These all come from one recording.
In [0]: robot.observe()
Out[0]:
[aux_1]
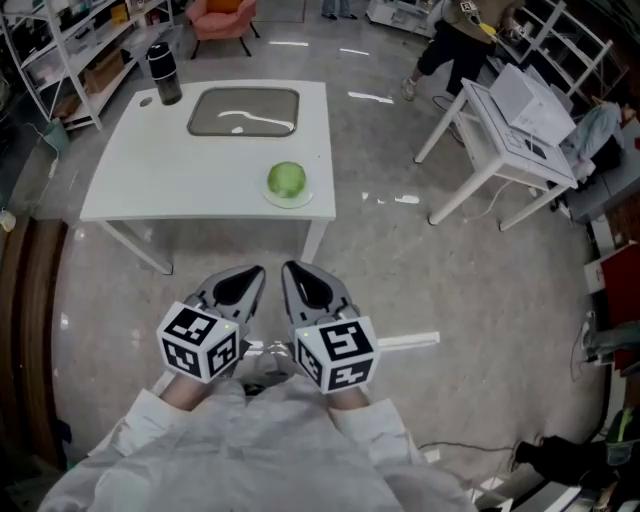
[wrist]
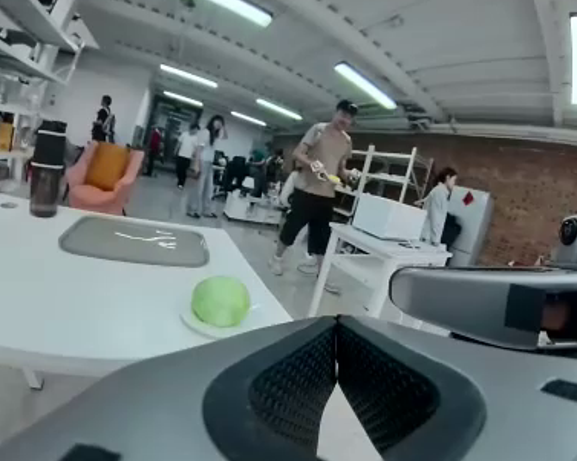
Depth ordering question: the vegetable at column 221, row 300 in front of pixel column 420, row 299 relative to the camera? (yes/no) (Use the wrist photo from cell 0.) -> No
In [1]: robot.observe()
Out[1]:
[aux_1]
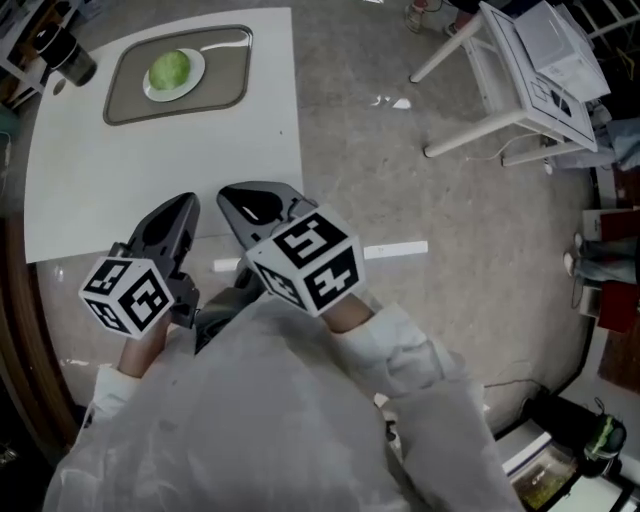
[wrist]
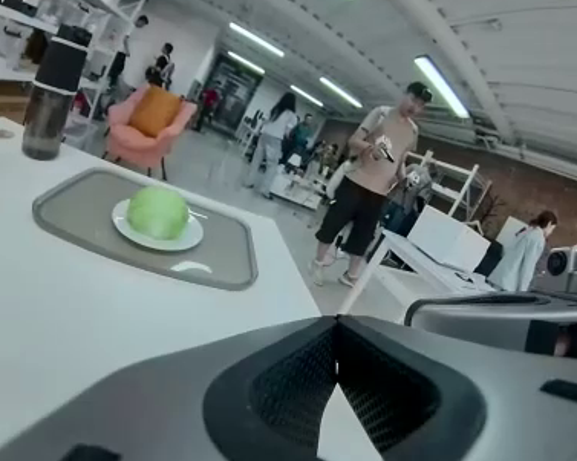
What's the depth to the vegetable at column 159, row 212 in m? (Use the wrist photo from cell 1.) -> 0.34m
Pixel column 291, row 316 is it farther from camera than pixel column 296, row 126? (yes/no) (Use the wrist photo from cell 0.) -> No
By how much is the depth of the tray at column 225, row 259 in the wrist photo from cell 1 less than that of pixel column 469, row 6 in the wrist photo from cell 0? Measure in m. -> 0.65m
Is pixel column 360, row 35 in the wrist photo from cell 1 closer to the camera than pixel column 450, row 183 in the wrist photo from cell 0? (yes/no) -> No
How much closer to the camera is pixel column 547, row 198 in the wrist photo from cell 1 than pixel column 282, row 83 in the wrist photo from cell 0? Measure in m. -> 2.37m
